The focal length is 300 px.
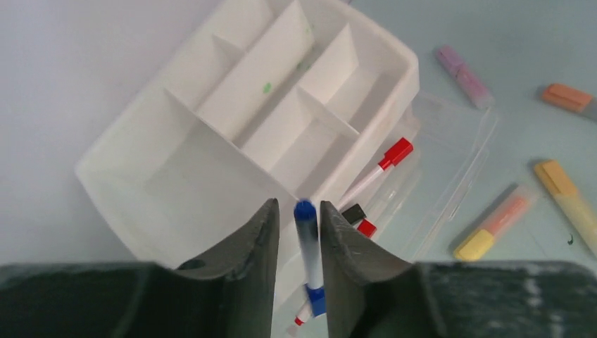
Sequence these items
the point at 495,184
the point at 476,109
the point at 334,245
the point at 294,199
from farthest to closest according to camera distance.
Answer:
the point at 476,109 → the point at 495,184 → the point at 294,199 → the point at 334,245

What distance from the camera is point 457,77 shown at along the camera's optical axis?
1.408 feet

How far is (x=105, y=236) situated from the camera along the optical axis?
41.8 centimetres

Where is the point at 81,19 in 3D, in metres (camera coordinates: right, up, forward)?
(-0.209, 0.144, 0.287)

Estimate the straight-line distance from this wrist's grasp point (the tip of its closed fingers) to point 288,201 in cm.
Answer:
7.2

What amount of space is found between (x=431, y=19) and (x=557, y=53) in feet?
0.598

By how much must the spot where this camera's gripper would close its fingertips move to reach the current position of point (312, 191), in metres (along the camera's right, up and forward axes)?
(0.011, 0.002, 0.075)

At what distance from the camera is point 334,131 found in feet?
0.794

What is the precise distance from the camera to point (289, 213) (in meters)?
0.217

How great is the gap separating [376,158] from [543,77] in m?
0.297

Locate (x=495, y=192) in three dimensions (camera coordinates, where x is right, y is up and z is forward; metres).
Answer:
(0.240, -0.027, 0.368)

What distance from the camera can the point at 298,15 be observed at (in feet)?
0.804

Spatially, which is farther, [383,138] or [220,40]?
[220,40]

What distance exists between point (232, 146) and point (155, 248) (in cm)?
9.3

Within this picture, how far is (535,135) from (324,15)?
0.319 metres

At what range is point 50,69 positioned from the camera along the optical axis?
0.942 feet

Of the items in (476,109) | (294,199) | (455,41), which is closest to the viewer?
(294,199)

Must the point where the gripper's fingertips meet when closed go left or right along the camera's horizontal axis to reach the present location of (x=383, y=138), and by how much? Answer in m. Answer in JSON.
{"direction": "right", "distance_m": 0.065}

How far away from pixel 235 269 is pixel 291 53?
0.228 meters

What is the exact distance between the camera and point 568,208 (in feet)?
1.076

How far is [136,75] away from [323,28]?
0.233 m

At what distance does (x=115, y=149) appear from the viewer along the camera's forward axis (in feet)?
0.844

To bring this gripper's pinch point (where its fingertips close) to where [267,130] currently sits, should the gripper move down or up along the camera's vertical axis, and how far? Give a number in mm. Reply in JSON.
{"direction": "up", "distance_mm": 47}

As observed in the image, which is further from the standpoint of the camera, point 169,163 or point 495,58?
point 495,58

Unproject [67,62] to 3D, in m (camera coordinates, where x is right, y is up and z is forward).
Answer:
(-0.228, 0.106, 0.294)

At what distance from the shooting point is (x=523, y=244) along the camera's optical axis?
0.339 m

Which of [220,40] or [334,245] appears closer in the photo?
[334,245]
